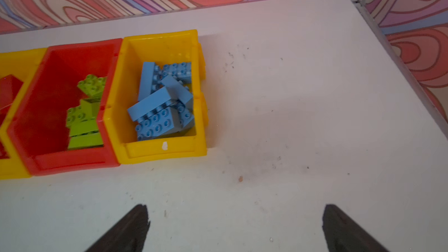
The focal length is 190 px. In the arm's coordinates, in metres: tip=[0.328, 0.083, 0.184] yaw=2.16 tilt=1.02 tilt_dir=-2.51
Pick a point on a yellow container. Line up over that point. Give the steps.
Yellow container: at (173, 47)
Spot straight below the gripper: (240, 224)
Gap right in the image ≈ -0.105 m
Gap up in the image ≈ 0.241 m
Image right, in the arm's axes = (cos(yaw), sin(yaw)) = (cos(2.16), sin(2.16)) = (-0.556, 0.831)
Image up, in the arm's axes = (-sin(yaw), cos(yaw)) = (-0.831, -0.556)
Move = gap right · image right + gap up · image up = -0.105 · (-0.556, 0.831) + 0.241 · (-0.831, -0.556) = (-0.142, -0.221) m
New position = tip + move = (0.328, 0.083) + (-0.142, -0.221) = (0.186, -0.138) m
Length of the move = √((-0.142)² + (-0.221)²) = 0.263 m
Lined up to begin with (within 0.02 m)? 0.263 ≥ 0.02, so no
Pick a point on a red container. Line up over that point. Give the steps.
Red container: at (37, 131)
Spot straight below the gripper: (240, 224)
Gap right in the image ≈ -0.277 m
Gap up in the image ≈ 0.104 m
Image right, in the arm's axes = (cos(yaw), sin(yaw)) = (cos(2.16), sin(2.16)) = (-0.556, 0.831)
Image up, in the arm's axes = (-sin(yaw), cos(yaw)) = (-0.831, -0.556)
Move = gap right · image right + gap up · image up = -0.277 · (-0.556, 0.831) + 0.104 · (-0.831, -0.556) = (0.068, -0.288) m
New position = tip + move = (0.328, 0.083) + (0.068, -0.288) = (0.396, -0.205) m
Length of the move = √(0.068² + (-0.288)²) = 0.296 m
Lined up to begin with (within 0.02 m)? 0.296 ≥ 0.02, so no
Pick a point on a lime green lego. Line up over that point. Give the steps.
Lime green lego: at (91, 139)
Spot straight below the gripper: (240, 224)
Gap right in the image ≈ -0.208 m
Gap up in the image ≈ 0.098 m
Image right, in the arm's axes = (cos(yaw), sin(yaw)) = (cos(2.16), sin(2.16)) = (-0.556, 0.831)
Image up, in the arm's axes = (-sin(yaw), cos(yaw)) = (-0.831, -0.556)
Move = gap right · image right + gap up · image up = -0.208 · (-0.556, 0.831) + 0.098 · (-0.831, -0.556) = (0.034, -0.227) m
New position = tip + move = (0.328, 0.083) + (0.034, -0.227) = (0.362, -0.144) m
Length of the move = √(0.034² + (-0.227)²) = 0.230 m
Lined up to begin with (within 0.02 m)? 0.230 ≥ 0.02, so no
